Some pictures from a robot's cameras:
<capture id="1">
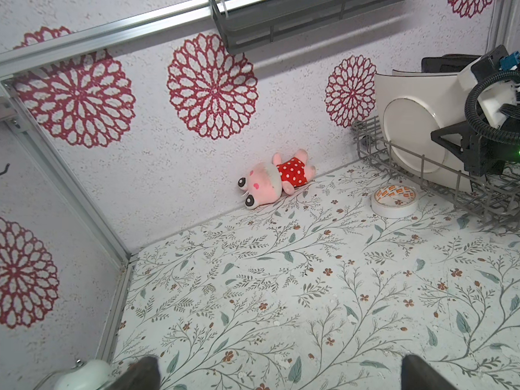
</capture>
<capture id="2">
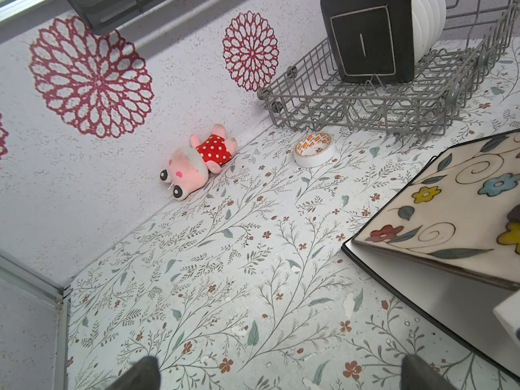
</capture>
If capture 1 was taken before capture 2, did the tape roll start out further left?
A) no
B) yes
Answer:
A
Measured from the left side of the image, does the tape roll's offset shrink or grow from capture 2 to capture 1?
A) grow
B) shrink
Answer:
A
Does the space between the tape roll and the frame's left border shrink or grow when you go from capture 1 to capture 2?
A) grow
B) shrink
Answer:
B
